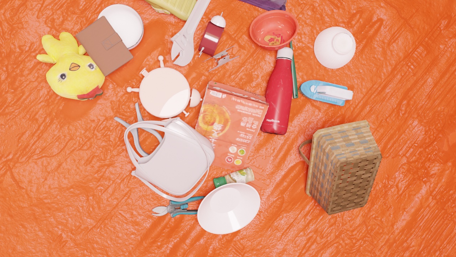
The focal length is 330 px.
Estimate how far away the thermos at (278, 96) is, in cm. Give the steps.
Edges: (286, 47), (273, 133)
Actual size across the line of sight ≈ 23.9 cm
Size in the image = sqrt((286 - 273)^2 + (133 - 47)^2) = 87 px
Distance from the camera = focal length * actual size / size in the image = 330 * 23.9 / 87 = 90.7 cm
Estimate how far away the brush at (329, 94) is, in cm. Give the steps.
Edges: (300, 86), (351, 98)
Actual size across the line of sight ≈ 14.7 cm
Size in the image = sqrt((351 - 300)^2 + (98 - 86)^2) = 52 px
Distance from the camera = focal length * actual size / size in the image = 330 * 14.7 / 52 = 93.3 cm
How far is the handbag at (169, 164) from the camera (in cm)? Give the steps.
Edges: (128, 154), (214, 154)
Actual size across the line of sight ≈ 21.6 cm
Size in the image = 214 - 128 = 86 px
Distance from the camera = focal length * actual size / size in the image = 330 * 21.6 / 86 = 82.9 cm
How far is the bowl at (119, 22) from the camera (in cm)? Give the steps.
Edges: (105, 7), (139, 42)
Actual size across the line of sight ≈ 12.4 cm
Size in the image = sqrt((139 - 105)^2 + (42 - 7)^2) = 49 px
Distance from the camera = focal length * actual size / size in the image = 330 * 12.4 / 49 = 83.5 cm
